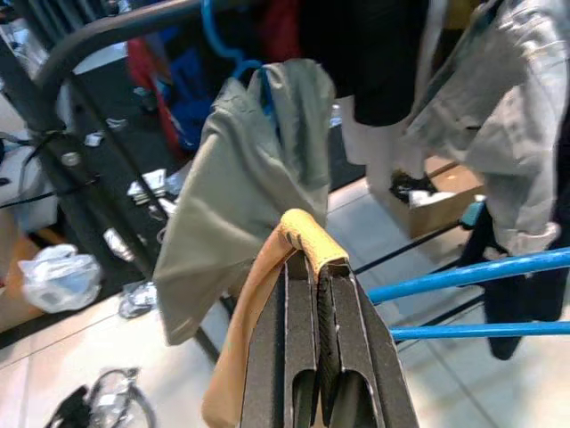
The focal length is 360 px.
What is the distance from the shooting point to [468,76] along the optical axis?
430mm

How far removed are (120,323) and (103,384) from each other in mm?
184

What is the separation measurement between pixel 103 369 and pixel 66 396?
0.108m

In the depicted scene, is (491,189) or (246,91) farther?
(491,189)

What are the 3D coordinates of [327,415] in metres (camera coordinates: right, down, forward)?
(0.008, 0.040, 0.071)

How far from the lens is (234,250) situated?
1.071ft

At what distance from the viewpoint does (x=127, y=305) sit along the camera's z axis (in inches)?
45.09

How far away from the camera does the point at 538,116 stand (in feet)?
1.135

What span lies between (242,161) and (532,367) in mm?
899

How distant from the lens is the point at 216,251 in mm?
316

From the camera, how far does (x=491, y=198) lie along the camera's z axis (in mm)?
447

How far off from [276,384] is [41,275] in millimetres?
1244

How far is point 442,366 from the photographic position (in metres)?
0.878

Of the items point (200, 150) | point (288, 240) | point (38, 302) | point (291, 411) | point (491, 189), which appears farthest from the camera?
point (38, 302)

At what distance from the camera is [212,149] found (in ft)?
0.978

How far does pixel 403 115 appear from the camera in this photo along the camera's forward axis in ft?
1.872

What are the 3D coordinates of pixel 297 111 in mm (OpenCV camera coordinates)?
(12, -109, 392)

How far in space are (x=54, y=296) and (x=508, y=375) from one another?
1.270 m

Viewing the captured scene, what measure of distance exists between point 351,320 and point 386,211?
1.150m

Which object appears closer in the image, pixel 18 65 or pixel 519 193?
pixel 18 65

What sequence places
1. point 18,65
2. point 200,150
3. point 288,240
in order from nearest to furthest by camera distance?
point 288,240 → point 18,65 → point 200,150

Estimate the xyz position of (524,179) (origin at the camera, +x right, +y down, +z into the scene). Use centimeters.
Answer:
(25.4, -3.5, 38.5)

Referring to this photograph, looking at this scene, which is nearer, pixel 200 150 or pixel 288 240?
pixel 288 240
